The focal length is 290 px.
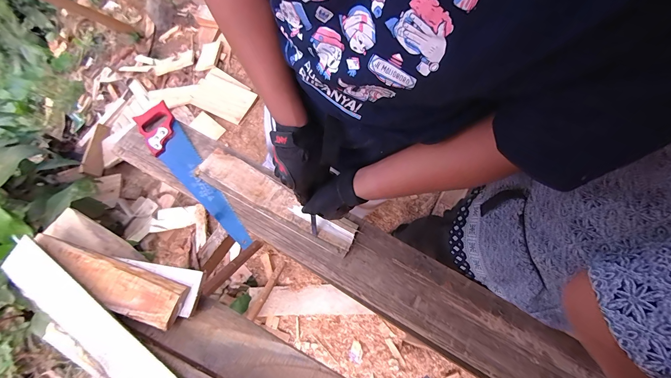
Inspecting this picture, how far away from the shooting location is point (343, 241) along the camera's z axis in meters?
0.644

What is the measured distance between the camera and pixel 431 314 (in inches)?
23.85

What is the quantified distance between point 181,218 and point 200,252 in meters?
0.769

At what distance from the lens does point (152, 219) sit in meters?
1.326

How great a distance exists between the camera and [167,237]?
132.4 cm

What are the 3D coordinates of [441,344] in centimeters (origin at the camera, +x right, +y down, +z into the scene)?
(21.9, 32.1, 59.3)

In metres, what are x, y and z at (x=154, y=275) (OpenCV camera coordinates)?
(-0.378, 0.180, 0.603)

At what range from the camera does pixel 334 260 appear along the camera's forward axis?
643mm

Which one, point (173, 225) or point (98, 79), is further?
point (98, 79)

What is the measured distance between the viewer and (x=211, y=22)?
1.698 meters

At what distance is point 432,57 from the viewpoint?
0.219 metres

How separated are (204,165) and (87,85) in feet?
6.490

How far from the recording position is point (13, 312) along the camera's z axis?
1268 mm

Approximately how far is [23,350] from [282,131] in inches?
92.71

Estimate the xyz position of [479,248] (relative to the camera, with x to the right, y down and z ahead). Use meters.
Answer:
(0.292, 0.121, 0.586)

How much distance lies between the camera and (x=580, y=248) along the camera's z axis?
1.265ft

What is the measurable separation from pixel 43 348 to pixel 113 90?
5.303 ft

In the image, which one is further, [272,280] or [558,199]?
[272,280]

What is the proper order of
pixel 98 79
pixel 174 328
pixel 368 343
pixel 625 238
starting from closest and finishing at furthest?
pixel 625 238, pixel 174 328, pixel 368 343, pixel 98 79

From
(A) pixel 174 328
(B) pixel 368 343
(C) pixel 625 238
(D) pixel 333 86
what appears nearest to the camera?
(D) pixel 333 86

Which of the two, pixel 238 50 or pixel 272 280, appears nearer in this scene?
pixel 238 50

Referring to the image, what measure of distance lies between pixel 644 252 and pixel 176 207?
150.1cm

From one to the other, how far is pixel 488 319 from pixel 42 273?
3.090 ft
